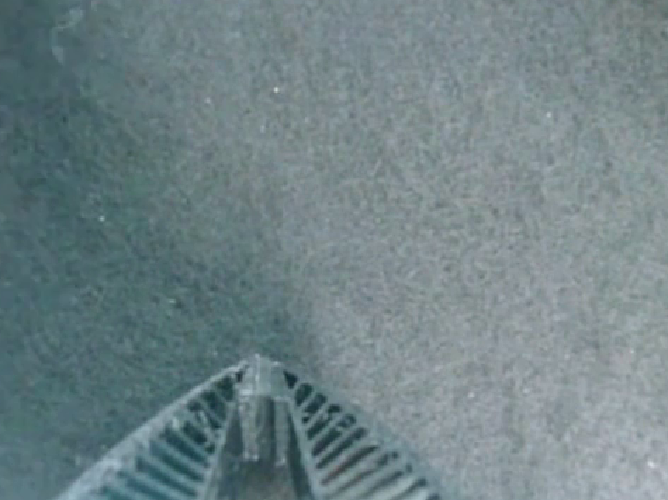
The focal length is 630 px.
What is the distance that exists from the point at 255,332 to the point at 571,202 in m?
0.077

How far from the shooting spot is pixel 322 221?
14.1 centimetres

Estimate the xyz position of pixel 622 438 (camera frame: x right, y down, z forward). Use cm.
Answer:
(6.5, 4.2, 14.1)

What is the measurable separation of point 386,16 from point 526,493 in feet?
0.364

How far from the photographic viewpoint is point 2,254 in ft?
0.439

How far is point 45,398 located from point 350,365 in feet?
0.213

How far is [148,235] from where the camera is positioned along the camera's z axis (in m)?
0.137

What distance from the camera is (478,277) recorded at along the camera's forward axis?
0.468ft

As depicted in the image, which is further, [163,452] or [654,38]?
[654,38]

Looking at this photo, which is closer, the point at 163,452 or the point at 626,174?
the point at 163,452

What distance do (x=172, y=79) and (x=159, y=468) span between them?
0.084 meters

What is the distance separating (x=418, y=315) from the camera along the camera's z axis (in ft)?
0.461

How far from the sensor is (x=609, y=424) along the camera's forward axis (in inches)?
5.57

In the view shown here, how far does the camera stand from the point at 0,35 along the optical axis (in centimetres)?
13.8

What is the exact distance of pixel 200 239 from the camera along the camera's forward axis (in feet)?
0.452

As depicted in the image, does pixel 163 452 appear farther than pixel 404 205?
No

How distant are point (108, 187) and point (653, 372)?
0.418ft

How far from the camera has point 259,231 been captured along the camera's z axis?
139 millimetres

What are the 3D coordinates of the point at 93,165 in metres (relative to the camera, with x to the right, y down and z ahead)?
(-0.052, -0.018, 0.137)

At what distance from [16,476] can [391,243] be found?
9.3 cm

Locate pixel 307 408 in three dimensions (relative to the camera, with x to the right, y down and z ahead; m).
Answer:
(-0.005, 0.029, 0.113)
